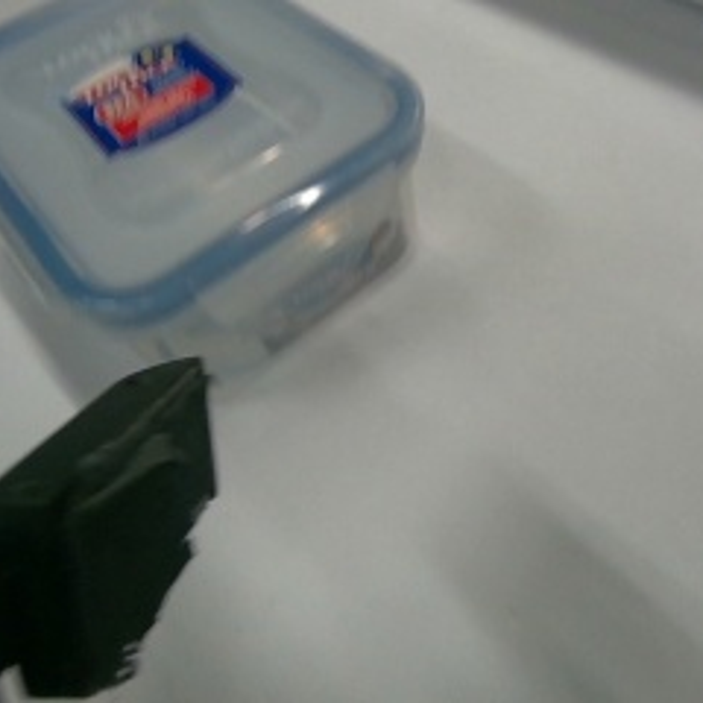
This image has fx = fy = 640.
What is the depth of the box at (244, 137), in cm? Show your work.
Actual size ≈ 9.5 cm
Edges: (7, 256), (390, 65)
Size in pixels = √((390 − 7)² + (256 − 65)²) = 428 px
Distance from the camera = focal length × actual size ÷ size in pixels = 640 × 9.5 ÷ 428 = 14.2 cm
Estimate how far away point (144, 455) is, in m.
0.07
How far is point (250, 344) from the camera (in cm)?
17.6
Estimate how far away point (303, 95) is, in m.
0.15
